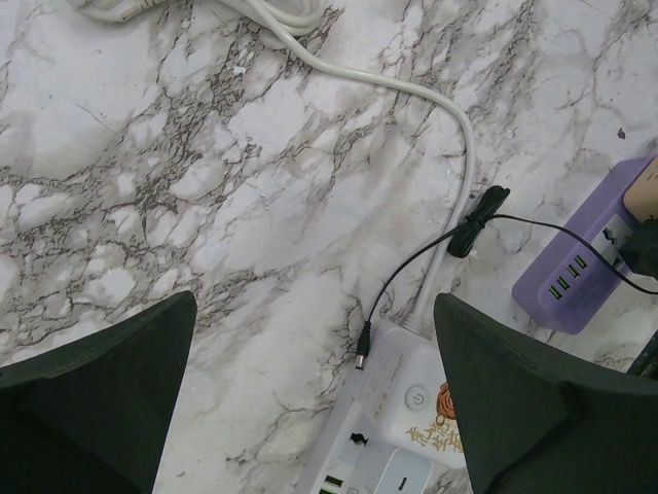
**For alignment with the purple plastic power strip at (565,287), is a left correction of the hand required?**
No.

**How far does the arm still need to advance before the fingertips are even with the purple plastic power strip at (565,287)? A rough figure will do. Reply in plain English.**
Only counting the approach direction, the purple plastic power strip at (565,287) is forward of the fingertip plane by 0.09m.

